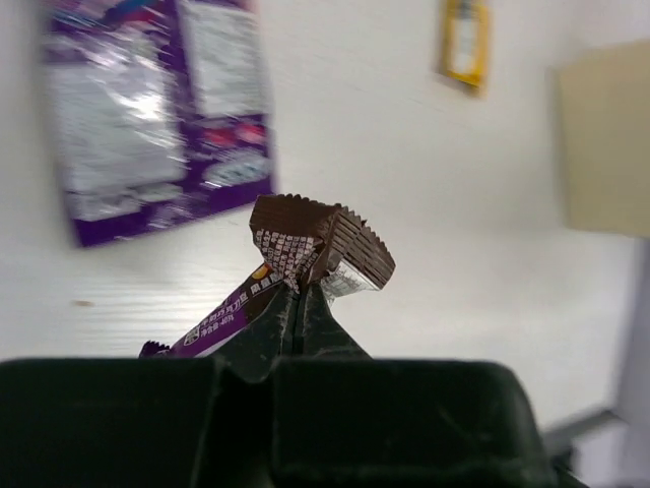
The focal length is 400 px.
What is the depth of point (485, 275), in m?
0.496
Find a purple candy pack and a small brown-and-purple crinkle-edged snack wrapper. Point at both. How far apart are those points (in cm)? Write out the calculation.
Purple candy pack: pixel (158, 111), depth ≈ 22.0 cm
Small brown-and-purple crinkle-edged snack wrapper: pixel (310, 241), depth ≈ 13.3 cm
Gap across the image ≈ 11.3 cm
Depth gap = 22.0 − 13.3 = 8.7 cm
Straight-line distance = √(gap across the image² + depth gap²) = √(11.3² + 8.7²) = 14.3 cm
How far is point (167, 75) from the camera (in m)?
0.218
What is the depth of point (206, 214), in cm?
25.8
